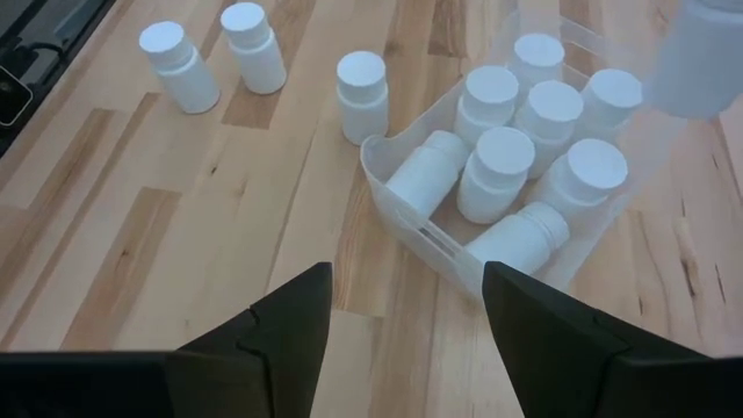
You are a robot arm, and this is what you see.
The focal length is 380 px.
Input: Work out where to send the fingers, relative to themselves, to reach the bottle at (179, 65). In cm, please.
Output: Left 17.0 cm; up 6.0 cm; forward 23.2 cm
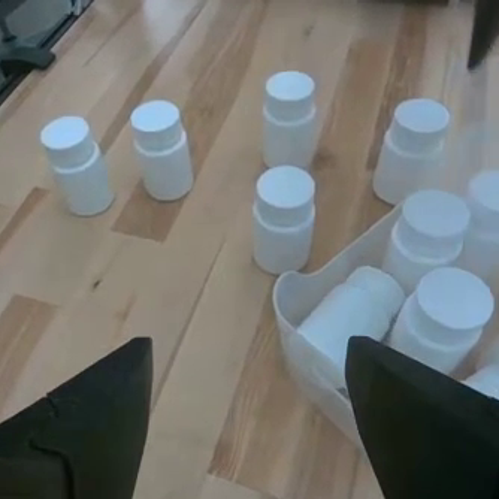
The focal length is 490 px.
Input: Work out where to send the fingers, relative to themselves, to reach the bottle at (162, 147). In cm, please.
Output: Left 4.3 cm; up 1.7 cm; forward 26.4 cm
